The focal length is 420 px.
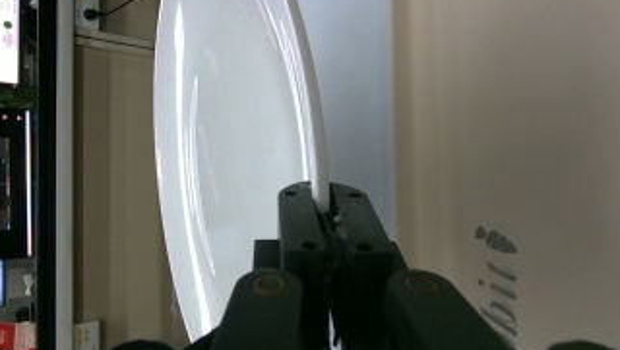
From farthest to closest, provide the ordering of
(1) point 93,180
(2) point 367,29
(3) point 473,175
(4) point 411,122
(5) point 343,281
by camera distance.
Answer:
(1) point 93,180, (2) point 367,29, (4) point 411,122, (3) point 473,175, (5) point 343,281

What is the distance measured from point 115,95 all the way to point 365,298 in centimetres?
155.1

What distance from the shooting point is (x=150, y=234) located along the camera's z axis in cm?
150.4

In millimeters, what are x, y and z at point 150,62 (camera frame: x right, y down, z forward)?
(-584, -409, 1512)

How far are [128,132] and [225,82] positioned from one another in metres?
1.40

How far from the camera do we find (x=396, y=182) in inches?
9.33

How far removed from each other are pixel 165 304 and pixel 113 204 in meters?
0.42

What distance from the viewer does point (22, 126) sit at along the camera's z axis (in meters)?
1.56

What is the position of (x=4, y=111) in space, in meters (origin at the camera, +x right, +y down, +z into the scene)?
(-1.163, -0.244, 1.535)

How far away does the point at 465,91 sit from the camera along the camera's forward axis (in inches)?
8.35

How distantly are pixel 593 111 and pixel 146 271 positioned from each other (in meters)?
1.54

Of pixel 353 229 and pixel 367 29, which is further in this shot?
pixel 367 29

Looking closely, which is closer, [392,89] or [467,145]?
[467,145]

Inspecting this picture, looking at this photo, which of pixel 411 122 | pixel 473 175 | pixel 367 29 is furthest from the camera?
pixel 367 29

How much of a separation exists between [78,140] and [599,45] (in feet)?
4.87

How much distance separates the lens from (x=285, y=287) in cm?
7.1

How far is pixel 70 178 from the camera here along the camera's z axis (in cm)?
132.0

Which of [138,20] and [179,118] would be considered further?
[138,20]

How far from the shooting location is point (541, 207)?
18.2 cm

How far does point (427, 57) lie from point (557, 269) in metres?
0.12

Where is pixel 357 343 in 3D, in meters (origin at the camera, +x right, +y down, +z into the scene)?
(0.009, 0.032, 0.080)

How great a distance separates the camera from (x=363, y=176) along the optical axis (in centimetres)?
27.0

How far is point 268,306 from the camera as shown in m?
0.07
